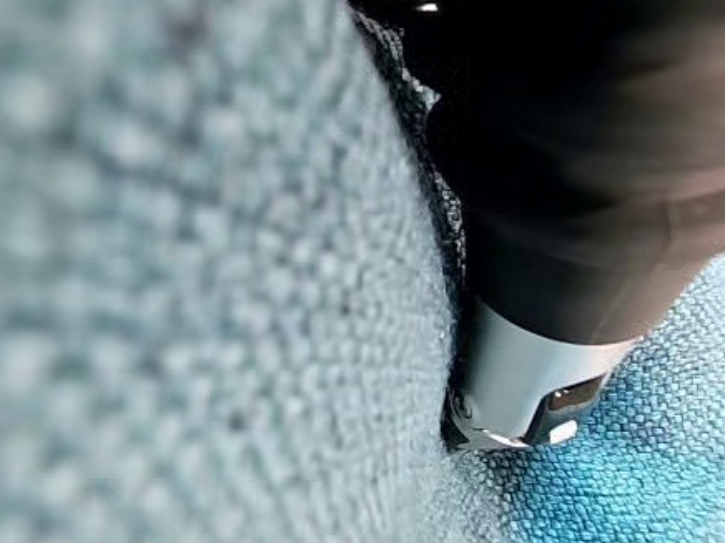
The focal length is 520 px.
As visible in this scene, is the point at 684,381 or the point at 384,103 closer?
the point at 384,103

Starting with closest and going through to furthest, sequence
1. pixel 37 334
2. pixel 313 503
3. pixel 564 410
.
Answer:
pixel 37 334
pixel 313 503
pixel 564 410

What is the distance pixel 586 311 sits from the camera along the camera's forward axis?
0.07m

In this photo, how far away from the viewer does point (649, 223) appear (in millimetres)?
66

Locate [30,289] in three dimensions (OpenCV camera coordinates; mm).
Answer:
(-29, 2, 43)

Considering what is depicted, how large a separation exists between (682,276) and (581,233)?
0.055 feet

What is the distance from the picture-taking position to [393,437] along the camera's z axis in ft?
0.25

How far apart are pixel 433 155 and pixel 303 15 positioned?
0.088 ft

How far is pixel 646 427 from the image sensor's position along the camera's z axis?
120mm

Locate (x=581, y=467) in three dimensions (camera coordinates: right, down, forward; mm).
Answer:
(48, 43, 119)

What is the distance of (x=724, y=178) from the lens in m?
0.06

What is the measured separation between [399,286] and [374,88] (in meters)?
0.03

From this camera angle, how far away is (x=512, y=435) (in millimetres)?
99

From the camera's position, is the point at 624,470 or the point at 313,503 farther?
the point at 624,470

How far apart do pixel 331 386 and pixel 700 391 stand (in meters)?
0.10

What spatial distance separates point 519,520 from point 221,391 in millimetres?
90

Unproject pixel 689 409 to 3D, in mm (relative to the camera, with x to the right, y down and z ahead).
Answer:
(71, 30, 120)

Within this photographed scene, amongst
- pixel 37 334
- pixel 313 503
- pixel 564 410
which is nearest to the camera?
pixel 37 334

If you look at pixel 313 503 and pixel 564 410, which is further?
pixel 564 410

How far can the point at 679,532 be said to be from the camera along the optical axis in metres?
0.11

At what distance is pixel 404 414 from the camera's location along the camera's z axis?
0.08 metres

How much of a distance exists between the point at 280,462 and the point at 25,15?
2.04 inches

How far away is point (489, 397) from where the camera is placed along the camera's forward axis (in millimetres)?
93
